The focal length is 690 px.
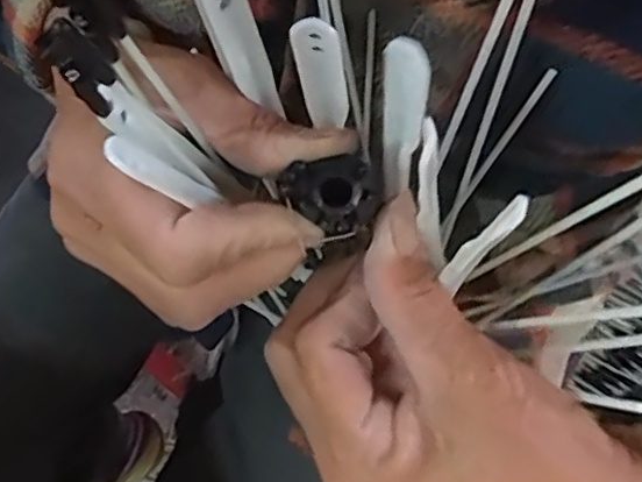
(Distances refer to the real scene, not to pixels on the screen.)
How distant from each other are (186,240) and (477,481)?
0.319 feet

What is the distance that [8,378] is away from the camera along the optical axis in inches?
15.18

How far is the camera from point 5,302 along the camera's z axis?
393mm

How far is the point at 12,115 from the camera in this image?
1123mm

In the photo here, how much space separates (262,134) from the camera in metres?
0.19

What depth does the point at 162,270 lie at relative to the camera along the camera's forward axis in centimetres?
17.6

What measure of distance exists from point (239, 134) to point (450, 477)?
0.345ft

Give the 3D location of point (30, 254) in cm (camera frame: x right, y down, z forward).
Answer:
(-17.8, 0.9, 40.3)

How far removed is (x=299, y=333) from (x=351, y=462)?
3.8 centimetres

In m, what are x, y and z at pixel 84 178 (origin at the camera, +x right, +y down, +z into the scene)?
(-0.064, -0.016, 0.178)

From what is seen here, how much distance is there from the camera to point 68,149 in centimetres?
18.0

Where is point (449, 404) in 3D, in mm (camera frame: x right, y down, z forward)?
(31, 42, 202)

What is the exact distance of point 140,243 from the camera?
0.17 metres

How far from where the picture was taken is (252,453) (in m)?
0.43

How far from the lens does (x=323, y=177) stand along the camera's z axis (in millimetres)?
193

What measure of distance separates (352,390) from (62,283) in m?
0.26
